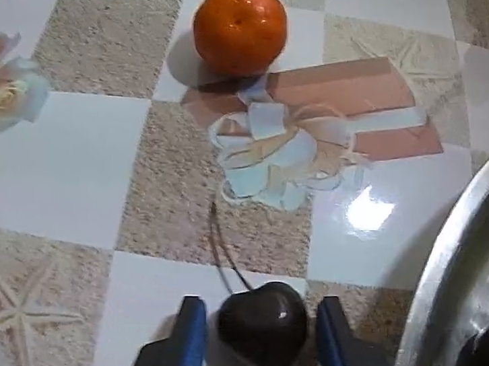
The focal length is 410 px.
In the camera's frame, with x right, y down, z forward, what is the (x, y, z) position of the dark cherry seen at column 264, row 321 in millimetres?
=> [2, 34, 114]
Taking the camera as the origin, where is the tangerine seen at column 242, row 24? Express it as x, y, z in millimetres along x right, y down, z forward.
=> [-5, -64, 139]
